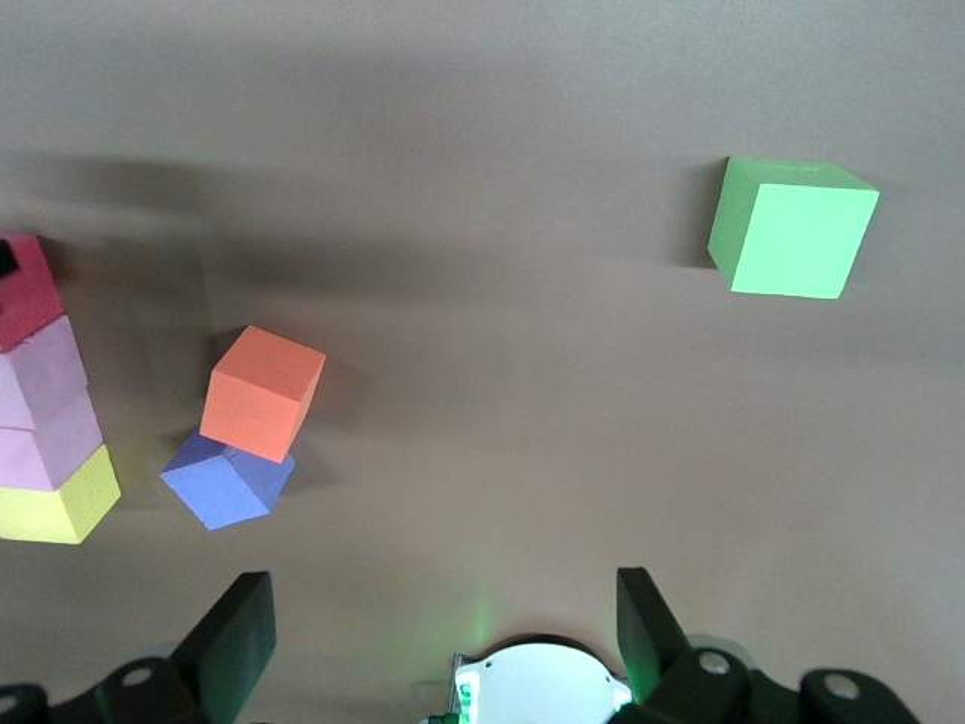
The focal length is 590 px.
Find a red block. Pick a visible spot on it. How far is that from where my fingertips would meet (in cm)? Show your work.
Where the fingertips would meet: pixel (447, 576), depth ~ 16.4 cm
Red block: pixel (26, 294), depth ~ 39.2 cm
Ahead = object depth - fingertip depth = 39.2 - 16.4 = 22.8 cm
Right of the fingertips ~ -30.1 cm
Down from the fingertips ~ -10.7 cm
Distance = sqrt(ahead**2 + right**2 + down**2) = sqrt(22.8**2 + (-30.1)**2 + (-10.7)**2) = 39.2 cm
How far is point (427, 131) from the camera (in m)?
0.346
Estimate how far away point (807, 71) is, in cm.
31.6
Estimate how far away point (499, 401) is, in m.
0.444
